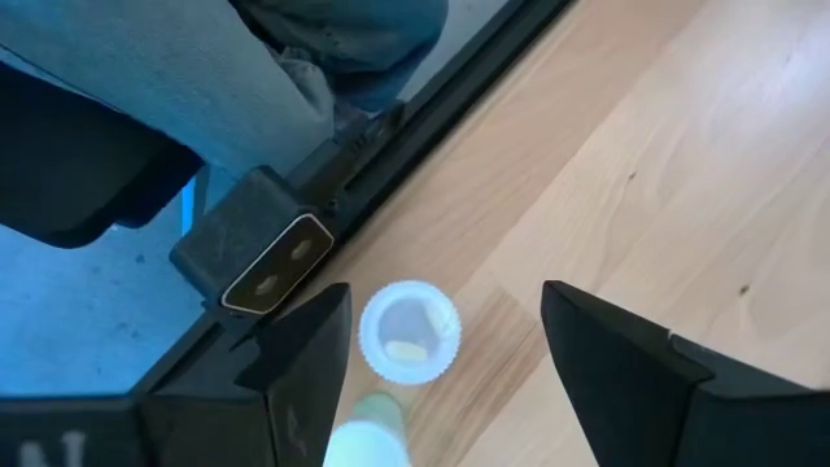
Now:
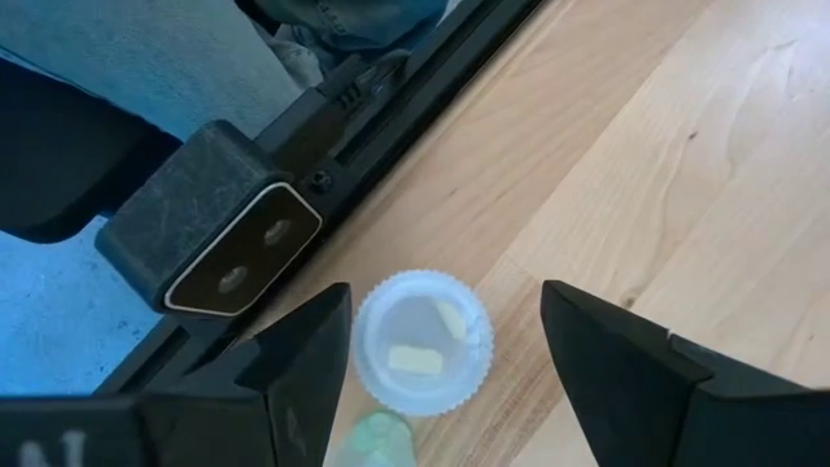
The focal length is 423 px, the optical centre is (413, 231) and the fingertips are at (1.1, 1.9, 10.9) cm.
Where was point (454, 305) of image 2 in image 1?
[437, 308]
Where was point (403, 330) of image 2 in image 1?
[397, 327]
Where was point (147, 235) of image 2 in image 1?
[210, 252]
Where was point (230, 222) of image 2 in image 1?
[270, 243]
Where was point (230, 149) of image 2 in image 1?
[270, 188]
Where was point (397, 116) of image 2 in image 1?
[396, 152]
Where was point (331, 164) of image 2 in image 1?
[341, 192]
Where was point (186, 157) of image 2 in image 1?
[239, 194]
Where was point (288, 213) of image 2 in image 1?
[310, 235]
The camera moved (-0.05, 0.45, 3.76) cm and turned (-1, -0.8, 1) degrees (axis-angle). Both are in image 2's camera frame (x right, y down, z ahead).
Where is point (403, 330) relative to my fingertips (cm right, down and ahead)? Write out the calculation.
Match in image 1: (397, 327)
Lens distortion: small, but the parallax is too slight for a reliable depth
Depth by eye: about 9.2 cm
Right of the camera = (x - centre x) * depth / focal length = (403 - 413) * 9.2 / 423 = -0.2 cm
Down from the camera = (y - centre y) * depth / focal length = (330 - 231) * 9.2 / 423 = 2.2 cm
From the fingertips = (right, down, depth) - fingertips = (-0.2, 2.2, 9.2) - (1.1, 1.9, 10.9) = (-1.3, 0.3, -1.7) cm
Between the fingers? yes
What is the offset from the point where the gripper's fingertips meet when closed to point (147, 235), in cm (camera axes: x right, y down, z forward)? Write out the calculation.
Match in image 1: (210, 252)
Lens distortion: small
With the camera's turn undone = (210, 252) rotated by (1, 0.8, -1) degrees = (218, 248)
Shift in x = 218 - 147 = 71 px
Pixels from centre = 218 - 413 = -195 px
Depth = (focal length * move right - pixels from centre * move ahead) / shift = (423 * (-0.05) - (-195) * 3.76) / 71 = (-21.15 - (-733.2)) / 71 = 712.05 / 71 = 10.0 cm
Right of the camera = (x - centre x) * depth / focal length = (147 - 413) * 10.0 / 423 = -6.3 cm
Down from the camera = (y - centre y) * depth / focal length = (235 - 231) * 10.0 / 423 = 0.1 cm
From the fingertips = (right, down, depth) - fingertips = (-6.3, 0.1, 10.0) - (1.1, 1.9, 10.9) = (-7.4, -1.8, -0.9) cm
Between the fingers? no
